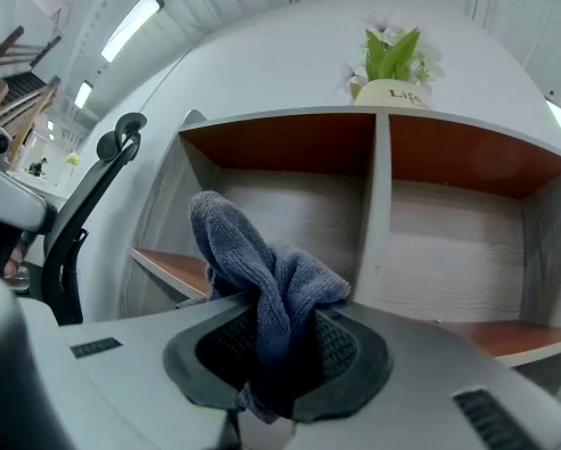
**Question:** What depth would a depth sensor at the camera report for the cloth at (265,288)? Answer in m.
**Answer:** 0.082 m

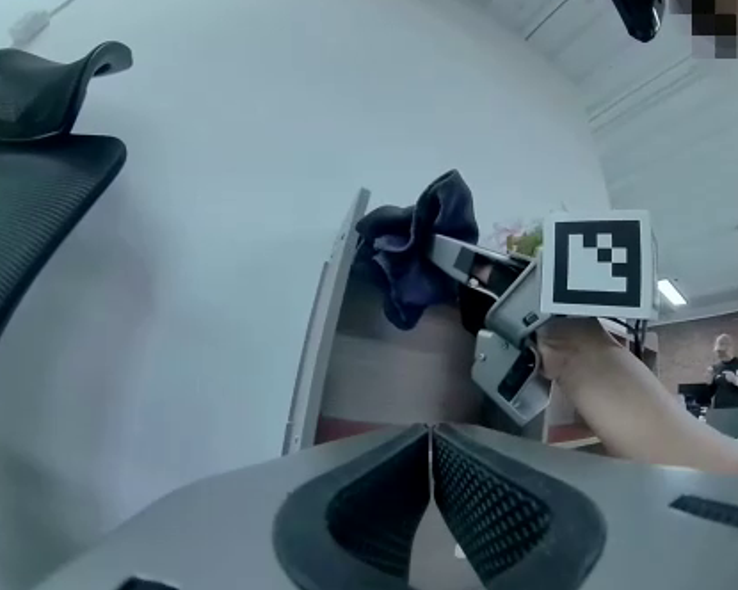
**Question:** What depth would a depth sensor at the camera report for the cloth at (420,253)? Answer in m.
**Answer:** 0.253 m

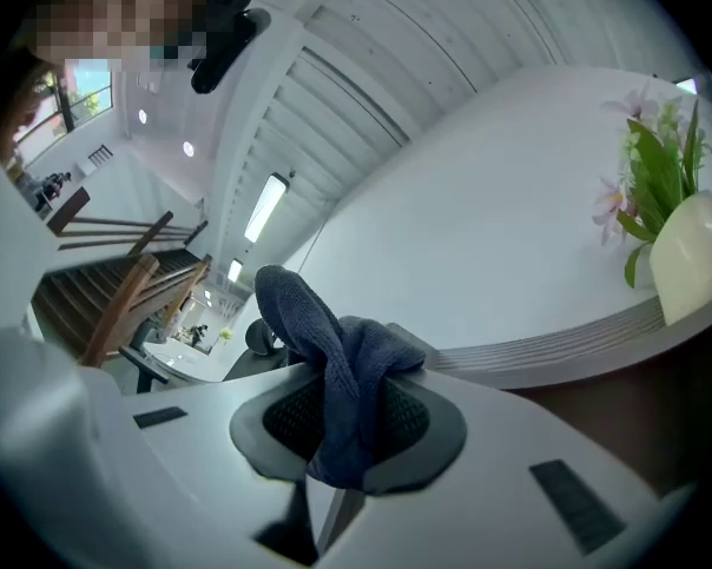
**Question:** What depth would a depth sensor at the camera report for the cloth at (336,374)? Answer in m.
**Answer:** 0.078 m

